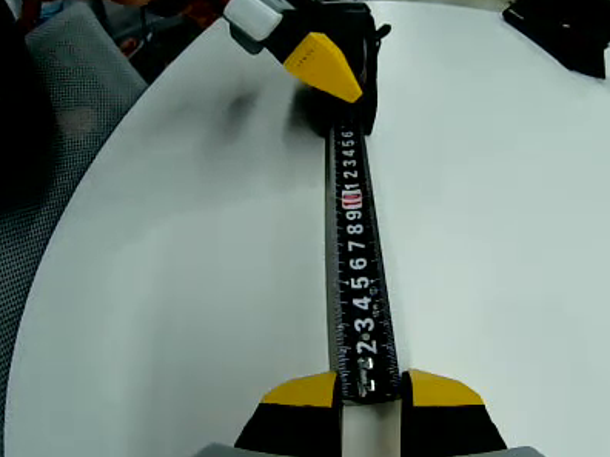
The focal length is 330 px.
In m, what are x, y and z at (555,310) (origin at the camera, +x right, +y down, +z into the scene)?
(0.127, 0.046, 0.129)

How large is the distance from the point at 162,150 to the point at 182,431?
21.2 centimetres

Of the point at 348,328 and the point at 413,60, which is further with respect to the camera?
the point at 413,60

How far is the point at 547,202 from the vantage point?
0.558 ft

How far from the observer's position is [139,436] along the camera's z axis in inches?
4.84

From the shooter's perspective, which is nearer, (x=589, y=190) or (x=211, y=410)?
(x=211, y=410)

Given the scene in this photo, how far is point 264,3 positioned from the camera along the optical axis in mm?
166

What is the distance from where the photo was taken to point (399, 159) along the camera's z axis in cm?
20.9

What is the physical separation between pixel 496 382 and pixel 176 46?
1309 millimetres

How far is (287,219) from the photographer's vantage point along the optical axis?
0.624 feet

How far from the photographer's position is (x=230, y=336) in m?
0.151

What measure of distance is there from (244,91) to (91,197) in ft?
0.569

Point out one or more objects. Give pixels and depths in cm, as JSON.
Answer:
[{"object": "case", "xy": [347, 51], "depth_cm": 19.1}, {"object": "blade", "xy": [356, 283], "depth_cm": 13.5}]

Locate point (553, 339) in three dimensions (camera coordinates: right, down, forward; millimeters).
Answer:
(120, 59, 121)

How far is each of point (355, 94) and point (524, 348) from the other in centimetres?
17.3

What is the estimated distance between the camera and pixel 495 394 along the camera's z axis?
11.4cm

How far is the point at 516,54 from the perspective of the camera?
0.313m

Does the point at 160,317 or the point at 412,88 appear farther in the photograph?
the point at 412,88
